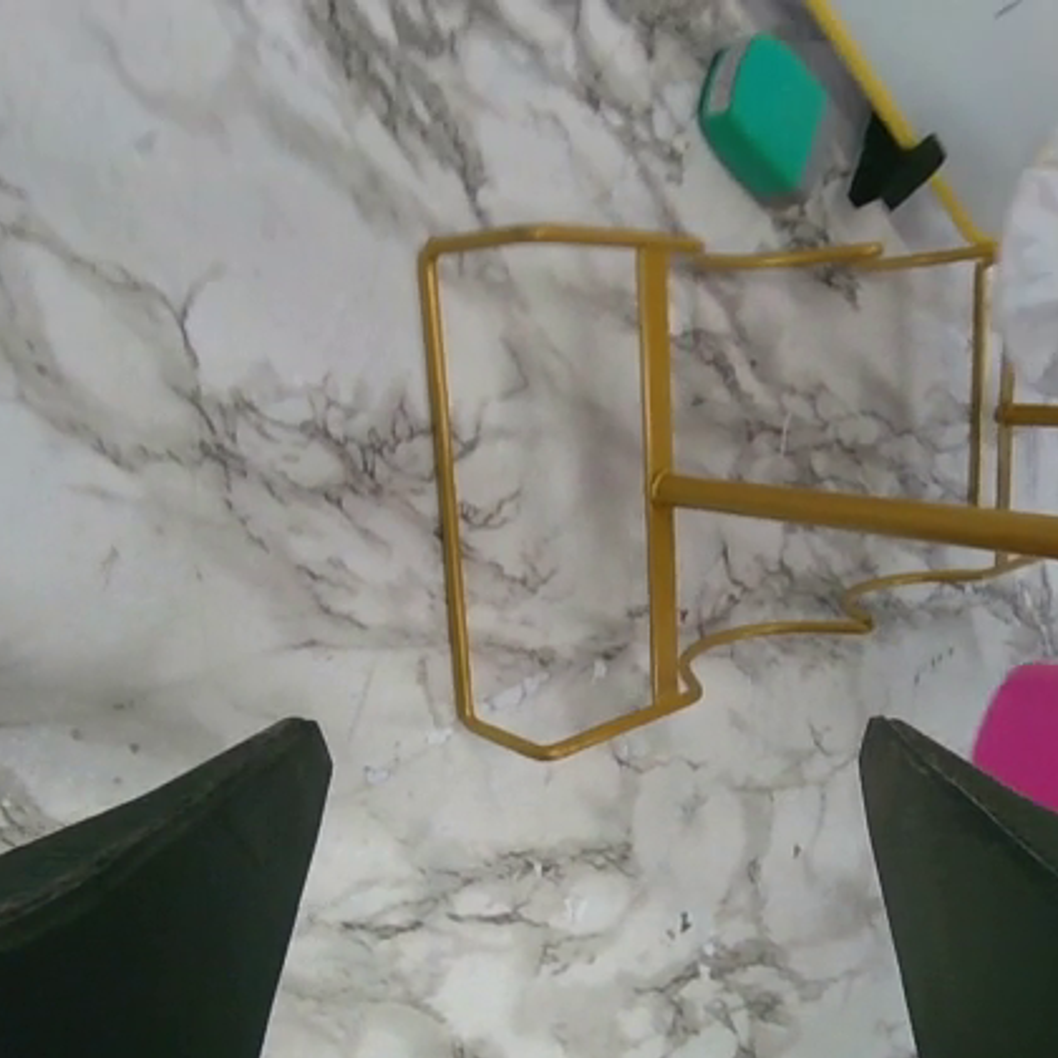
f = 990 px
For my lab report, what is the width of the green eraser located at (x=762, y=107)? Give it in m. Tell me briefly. In reality, the green eraser located at (x=762, y=107) is 0.048m wide.
